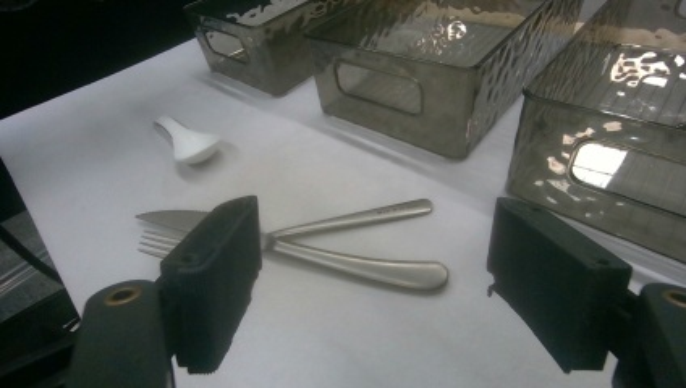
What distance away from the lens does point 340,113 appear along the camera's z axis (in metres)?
0.33

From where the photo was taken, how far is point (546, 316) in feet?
0.26

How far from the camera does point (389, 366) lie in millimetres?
174

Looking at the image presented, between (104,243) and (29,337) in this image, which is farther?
(29,337)

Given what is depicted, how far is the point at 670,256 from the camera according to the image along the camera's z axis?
0.19 meters

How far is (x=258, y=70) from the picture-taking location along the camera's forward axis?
37.0 cm

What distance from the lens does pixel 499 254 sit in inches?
3.76

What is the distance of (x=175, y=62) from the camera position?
490 millimetres

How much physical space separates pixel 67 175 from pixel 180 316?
358 mm

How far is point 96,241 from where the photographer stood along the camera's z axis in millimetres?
265

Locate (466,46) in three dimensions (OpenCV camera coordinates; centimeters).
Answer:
(14.1, -16.8, 39.6)

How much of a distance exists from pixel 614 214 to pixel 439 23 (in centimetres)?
34.1

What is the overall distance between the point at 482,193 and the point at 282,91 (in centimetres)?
23.9

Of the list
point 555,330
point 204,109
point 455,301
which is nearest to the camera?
point 555,330

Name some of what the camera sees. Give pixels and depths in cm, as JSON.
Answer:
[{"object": "knife handle", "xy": [364, 270], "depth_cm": 21.1}]

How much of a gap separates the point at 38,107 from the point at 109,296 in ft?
1.76

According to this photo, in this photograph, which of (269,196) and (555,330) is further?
(269,196)

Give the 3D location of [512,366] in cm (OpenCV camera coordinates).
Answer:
(8.0, 8.2, 16.6)
